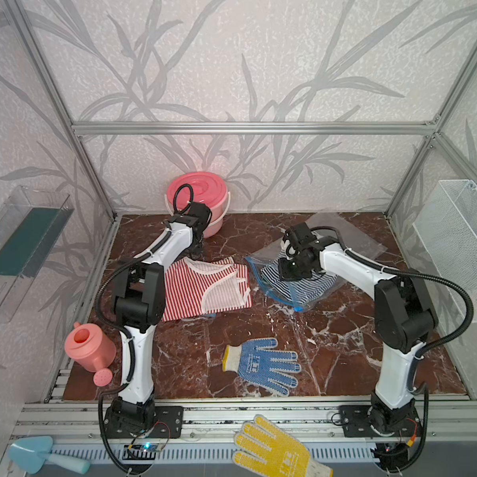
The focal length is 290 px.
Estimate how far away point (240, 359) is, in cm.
84.7
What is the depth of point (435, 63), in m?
0.833
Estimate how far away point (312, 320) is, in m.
0.932
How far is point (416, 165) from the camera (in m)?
1.060
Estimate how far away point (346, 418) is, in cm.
75.1
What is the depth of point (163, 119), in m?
0.960
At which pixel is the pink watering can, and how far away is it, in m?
(87, 344), 0.765 m
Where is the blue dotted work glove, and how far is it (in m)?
(255, 361), 0.846 m
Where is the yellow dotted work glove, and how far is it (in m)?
(284, 452), 0.706 m
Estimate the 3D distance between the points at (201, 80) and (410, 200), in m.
0.891
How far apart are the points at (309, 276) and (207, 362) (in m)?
0.391
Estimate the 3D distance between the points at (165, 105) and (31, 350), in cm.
81.2
